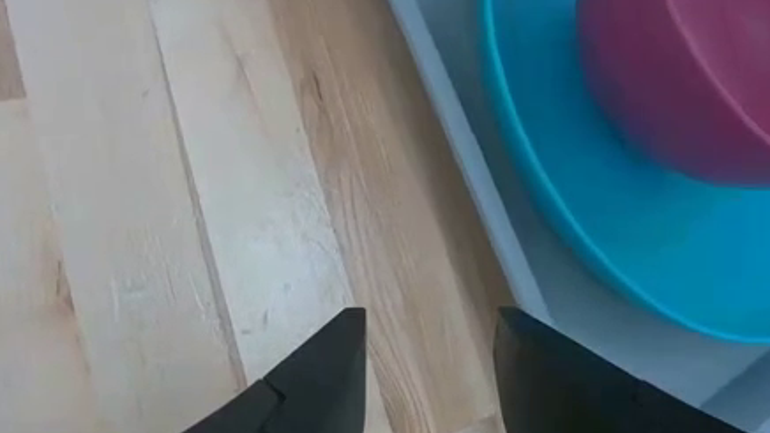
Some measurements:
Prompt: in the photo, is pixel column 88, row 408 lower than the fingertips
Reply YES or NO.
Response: YES.

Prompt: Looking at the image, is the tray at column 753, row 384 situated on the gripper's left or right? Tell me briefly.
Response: Right, judging by the image.

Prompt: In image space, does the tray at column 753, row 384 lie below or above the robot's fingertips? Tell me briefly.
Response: The tray at column 753, row 384 appears below the robot's fingertips in the picture.

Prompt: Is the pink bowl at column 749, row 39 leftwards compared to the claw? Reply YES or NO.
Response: NO.

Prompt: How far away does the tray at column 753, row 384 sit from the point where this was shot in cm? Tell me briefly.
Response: It's roughly 26.4 cm from the lens.

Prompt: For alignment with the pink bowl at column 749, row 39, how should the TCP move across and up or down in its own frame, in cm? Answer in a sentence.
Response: It's 17.1 cm right and 4.5 cm up in the gripper's frame.

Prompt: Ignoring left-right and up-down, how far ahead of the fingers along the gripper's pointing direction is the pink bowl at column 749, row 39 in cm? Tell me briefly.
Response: Approx. 19.8 cm.

